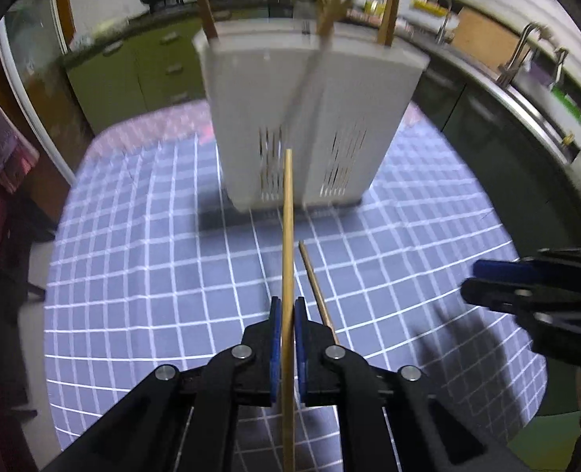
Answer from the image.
Q1. please estimate depth for point <460, 166>
I need it in inches.
A1. 12

Q2. Point <193, 168> is further than point <334, 328> by how much in inches?
A2. 3

Q3. Please give distance of point <334, 328> from point <181, 122>. I need it in inches.
A3. 13

Q4. How much distance separates the camera from point <181, 122> in inches?
A4. 12

Q5. From the camera's point of view, is point <152, 359> more than 10 inches away?
A5. No.

